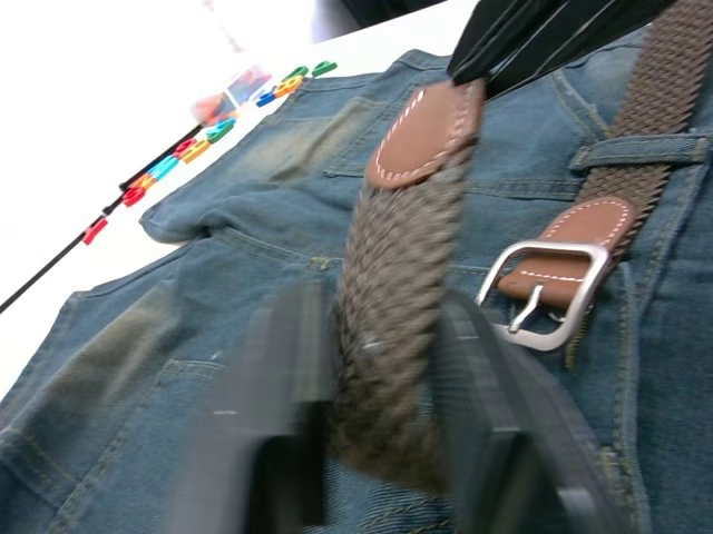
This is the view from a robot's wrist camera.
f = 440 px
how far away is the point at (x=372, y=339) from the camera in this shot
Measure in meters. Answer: 0.077
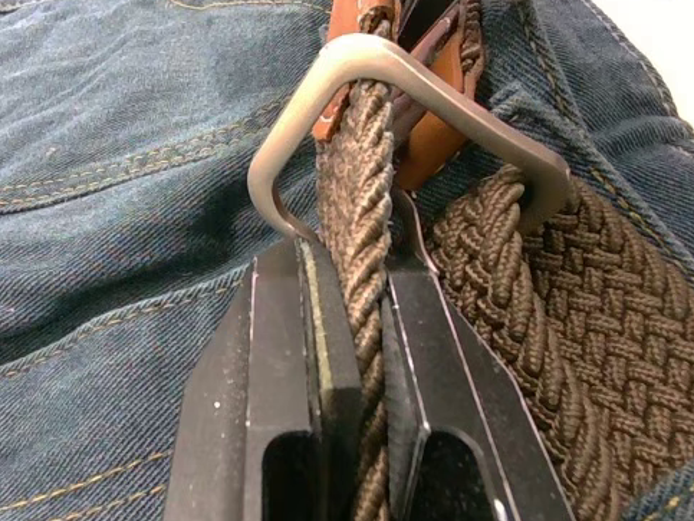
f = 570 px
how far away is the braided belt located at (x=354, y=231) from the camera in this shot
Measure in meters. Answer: 0.073
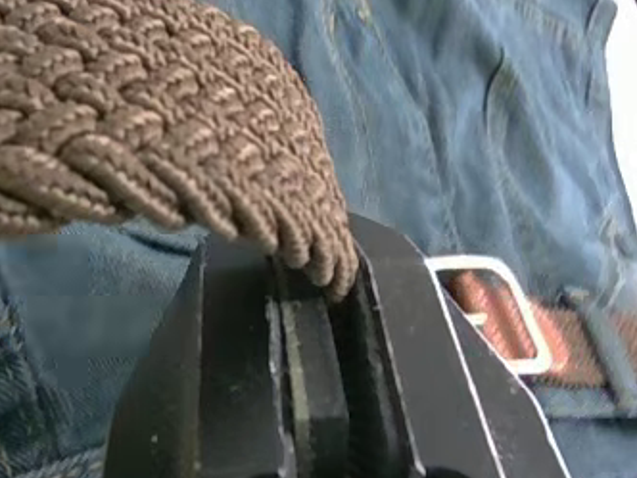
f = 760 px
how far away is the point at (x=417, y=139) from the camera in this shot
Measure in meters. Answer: 0.261
